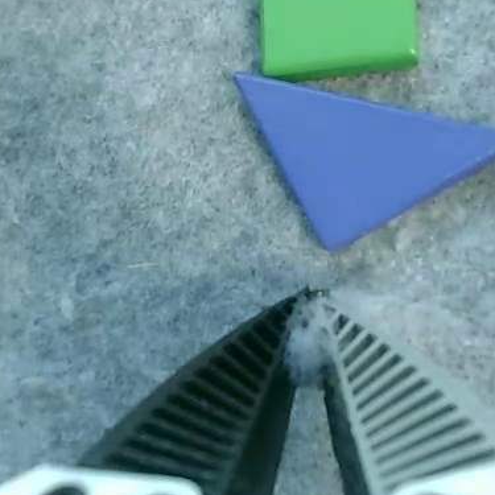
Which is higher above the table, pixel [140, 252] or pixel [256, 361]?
Of pixel [140, 252] and pixel [256, 361], pixel [256, 361] is higher.
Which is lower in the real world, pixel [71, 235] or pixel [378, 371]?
The one that's lower is pixel [71, 235].
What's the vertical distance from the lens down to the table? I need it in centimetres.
The camera is 13.3 cm above the table.
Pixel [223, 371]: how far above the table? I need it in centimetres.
Pixel [223, 371] is 3.3 cm above the table.
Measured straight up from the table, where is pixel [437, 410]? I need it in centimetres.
Pixel [437, 410] is 3.9 cm above the table.
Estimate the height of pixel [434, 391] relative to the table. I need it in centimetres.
Measured up from the table, pixel [434, 391] is at 3.6 cm.
